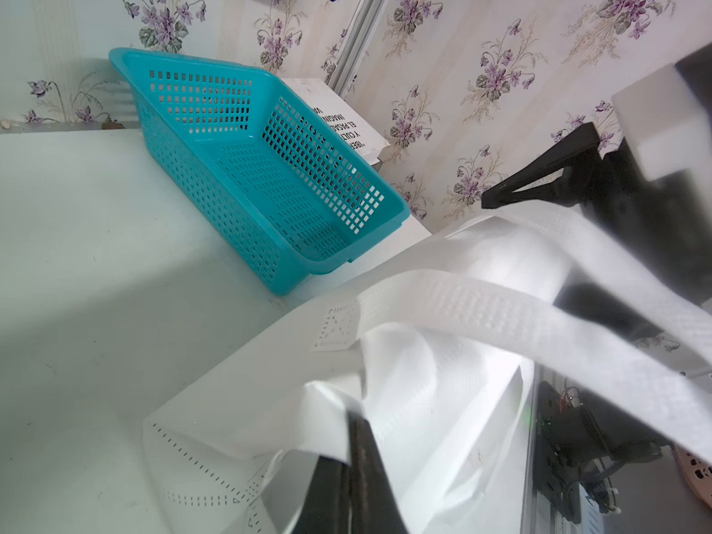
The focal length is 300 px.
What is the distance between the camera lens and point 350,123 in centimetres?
61.3

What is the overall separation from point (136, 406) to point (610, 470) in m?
0.57

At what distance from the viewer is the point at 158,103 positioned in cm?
30.8

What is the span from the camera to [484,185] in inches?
27.65

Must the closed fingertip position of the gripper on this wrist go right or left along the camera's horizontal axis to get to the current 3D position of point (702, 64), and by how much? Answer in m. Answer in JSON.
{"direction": "right", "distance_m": 0.128}

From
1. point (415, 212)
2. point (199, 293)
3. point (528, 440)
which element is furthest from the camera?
point (415, 212)

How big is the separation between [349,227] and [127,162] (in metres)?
0.32

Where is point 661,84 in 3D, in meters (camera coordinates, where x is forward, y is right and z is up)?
(0.118, 0.120, 0.067)

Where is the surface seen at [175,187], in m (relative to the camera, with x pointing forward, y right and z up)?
(0.391, -0.239, 0.099)

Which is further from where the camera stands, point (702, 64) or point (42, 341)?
point (42, 341)

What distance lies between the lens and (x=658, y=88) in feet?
0.39

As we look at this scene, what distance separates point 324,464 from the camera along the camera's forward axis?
7.4 cm

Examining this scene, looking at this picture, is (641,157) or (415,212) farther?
(415,212)

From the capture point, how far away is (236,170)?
474 millimetres

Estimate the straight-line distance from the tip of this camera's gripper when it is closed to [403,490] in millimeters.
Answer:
26

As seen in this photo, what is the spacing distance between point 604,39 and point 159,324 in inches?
31.11

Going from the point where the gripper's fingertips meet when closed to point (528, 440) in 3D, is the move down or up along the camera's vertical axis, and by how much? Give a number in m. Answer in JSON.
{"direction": "down", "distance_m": 0.192}

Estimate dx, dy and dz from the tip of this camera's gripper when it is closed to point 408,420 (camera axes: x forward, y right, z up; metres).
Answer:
(0.005, 0.019, 0.001)

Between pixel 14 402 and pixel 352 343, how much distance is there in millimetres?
265

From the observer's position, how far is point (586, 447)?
423mm

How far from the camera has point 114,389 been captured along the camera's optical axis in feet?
0.78

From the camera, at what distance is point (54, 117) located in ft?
1.23

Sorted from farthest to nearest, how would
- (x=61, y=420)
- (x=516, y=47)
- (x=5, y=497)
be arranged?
(x=516, y=47) → (x=61, y=420) → (x=5, y=497)

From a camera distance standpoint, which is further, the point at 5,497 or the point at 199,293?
the point at 199,293

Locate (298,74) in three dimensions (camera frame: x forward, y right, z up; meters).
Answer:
(0.668, -0.130, 0.407)

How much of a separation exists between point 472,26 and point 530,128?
22.7cm

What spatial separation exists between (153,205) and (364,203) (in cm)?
29.5
